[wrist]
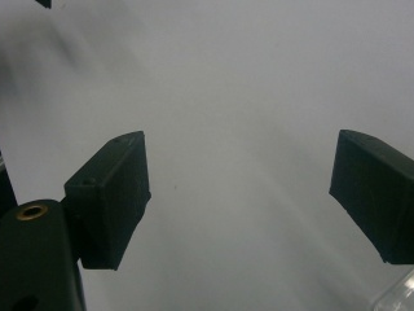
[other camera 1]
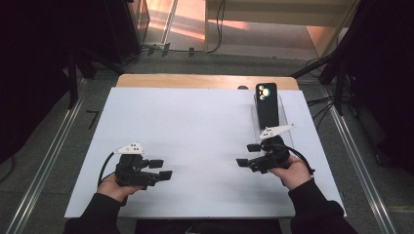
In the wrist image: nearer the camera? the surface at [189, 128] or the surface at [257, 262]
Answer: The surface at [257, 262]
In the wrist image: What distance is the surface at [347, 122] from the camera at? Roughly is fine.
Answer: 18 cm
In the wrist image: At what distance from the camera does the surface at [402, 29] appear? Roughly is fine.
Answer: 20 cm
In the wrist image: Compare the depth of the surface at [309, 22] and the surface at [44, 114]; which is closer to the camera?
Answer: The surface at [309, 22]
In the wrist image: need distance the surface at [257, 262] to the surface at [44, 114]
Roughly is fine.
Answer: 24 cm
